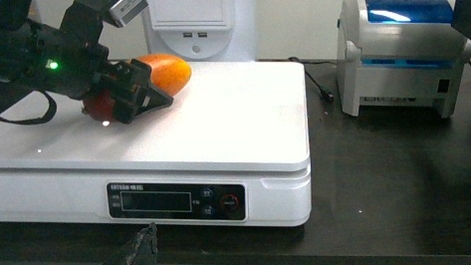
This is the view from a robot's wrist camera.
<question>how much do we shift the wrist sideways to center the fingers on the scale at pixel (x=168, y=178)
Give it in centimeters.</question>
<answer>11.5 to the left</answer>
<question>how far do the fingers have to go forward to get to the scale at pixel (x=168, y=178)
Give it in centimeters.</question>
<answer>23.2</answer>
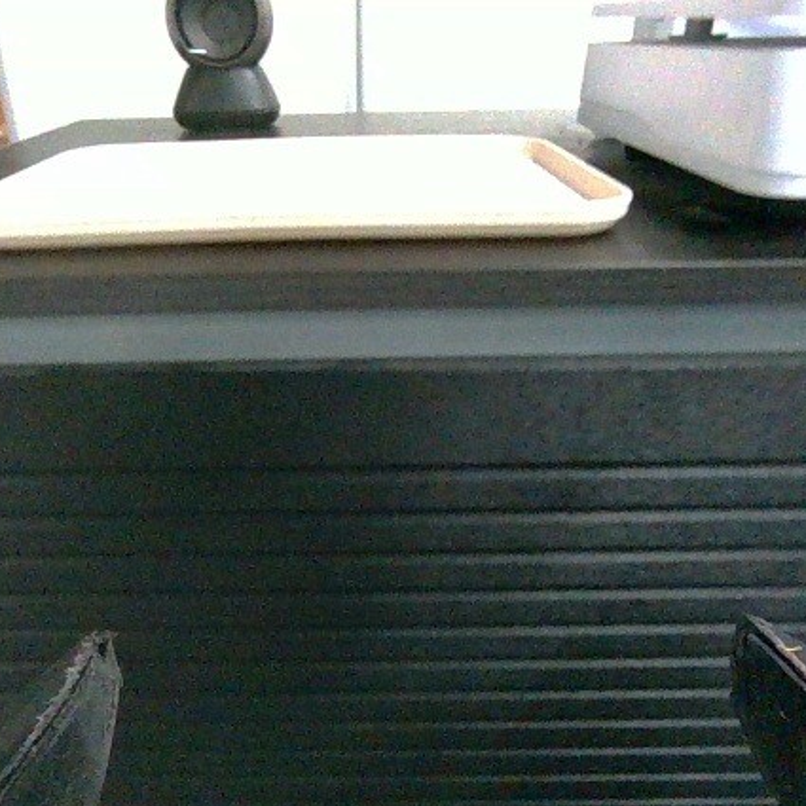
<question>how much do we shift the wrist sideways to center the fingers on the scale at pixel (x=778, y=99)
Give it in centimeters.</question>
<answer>15.6 to the right</answer>
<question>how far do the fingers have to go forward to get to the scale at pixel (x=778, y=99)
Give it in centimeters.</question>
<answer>24.5</answer>
